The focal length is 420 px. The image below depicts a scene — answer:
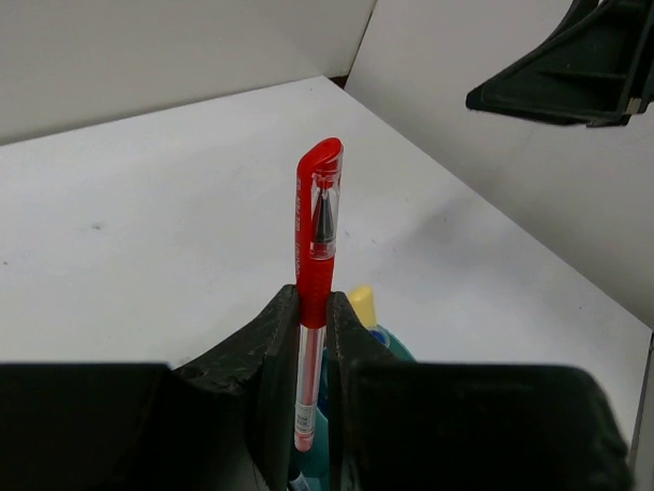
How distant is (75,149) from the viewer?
1.552ft

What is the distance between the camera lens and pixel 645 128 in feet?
1.88

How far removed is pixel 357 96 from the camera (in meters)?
0.85

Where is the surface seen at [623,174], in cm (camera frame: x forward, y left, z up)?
(61.4, -43.7, 10.4)

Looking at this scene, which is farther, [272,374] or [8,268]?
[8,268]

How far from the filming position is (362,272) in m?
0.50

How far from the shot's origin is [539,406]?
3.2cm

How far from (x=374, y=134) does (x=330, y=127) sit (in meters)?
0.08

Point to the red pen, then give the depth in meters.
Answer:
(316,250), 0.129 meters

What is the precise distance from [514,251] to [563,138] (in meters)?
0.19

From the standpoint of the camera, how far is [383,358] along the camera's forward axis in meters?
0.09

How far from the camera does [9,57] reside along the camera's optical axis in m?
0.40

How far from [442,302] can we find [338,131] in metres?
0.33

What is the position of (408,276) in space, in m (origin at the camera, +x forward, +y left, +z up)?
(0.519, -0.100, -0.038)

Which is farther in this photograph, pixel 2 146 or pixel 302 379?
pixel 2 146

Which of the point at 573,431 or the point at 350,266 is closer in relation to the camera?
the point at 573,431

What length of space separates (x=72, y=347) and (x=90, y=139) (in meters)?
0.27

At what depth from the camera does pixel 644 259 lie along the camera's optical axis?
25.17 inches
